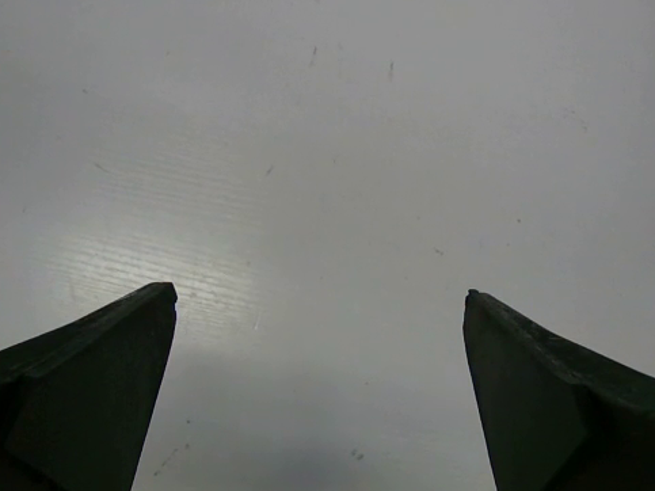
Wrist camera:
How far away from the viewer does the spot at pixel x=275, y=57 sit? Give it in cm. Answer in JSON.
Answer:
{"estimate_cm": 40.8}
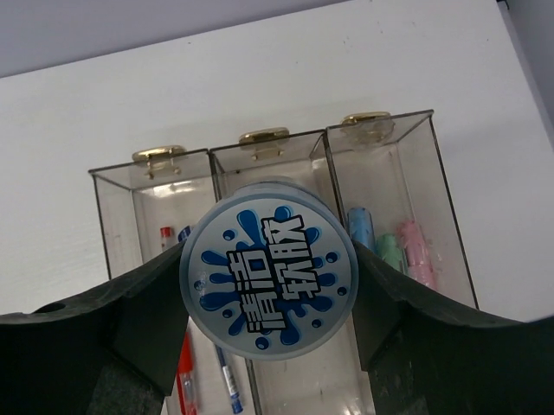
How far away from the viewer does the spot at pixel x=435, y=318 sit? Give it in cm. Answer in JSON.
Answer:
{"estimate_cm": 6.7}
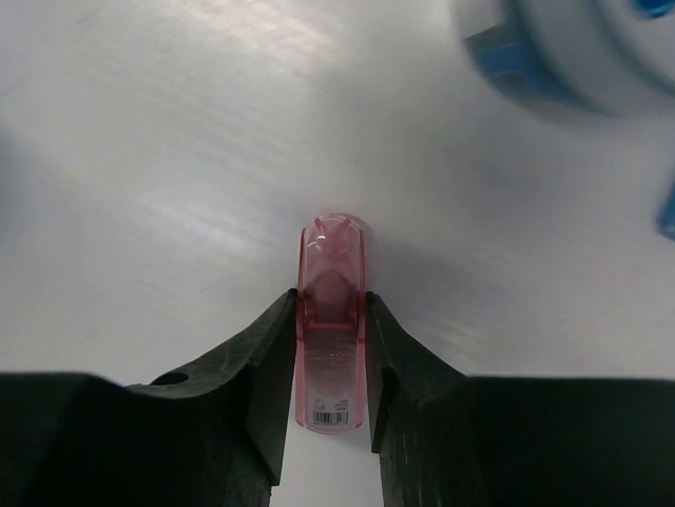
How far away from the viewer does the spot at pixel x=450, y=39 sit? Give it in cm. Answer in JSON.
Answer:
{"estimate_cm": 11.8}
